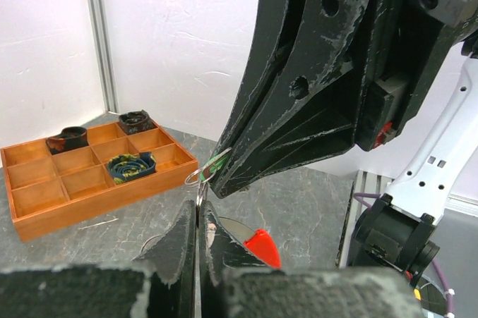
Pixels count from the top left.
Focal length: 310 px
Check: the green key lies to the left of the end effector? No.
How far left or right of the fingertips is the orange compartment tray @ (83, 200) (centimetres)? left 20.3
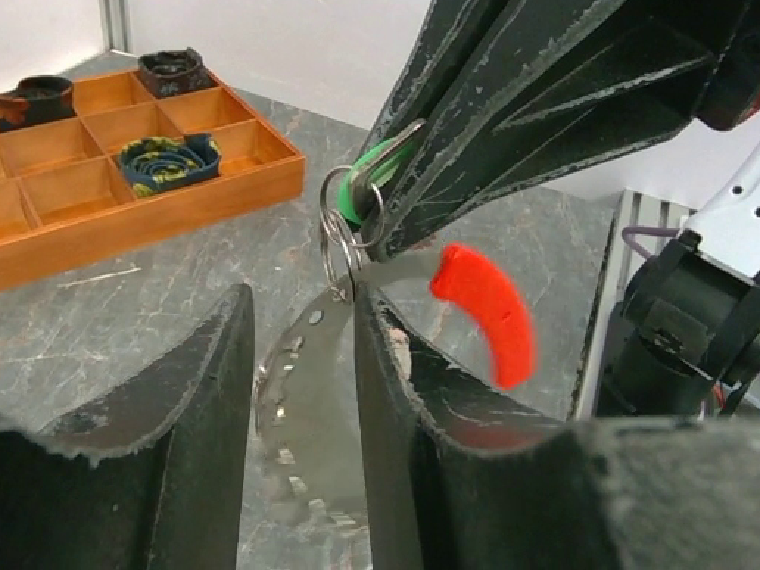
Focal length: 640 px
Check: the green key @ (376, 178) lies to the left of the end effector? No.
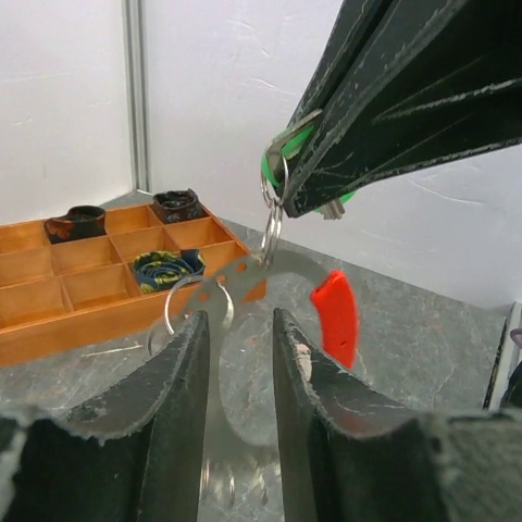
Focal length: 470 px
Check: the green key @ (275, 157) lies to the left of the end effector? No.
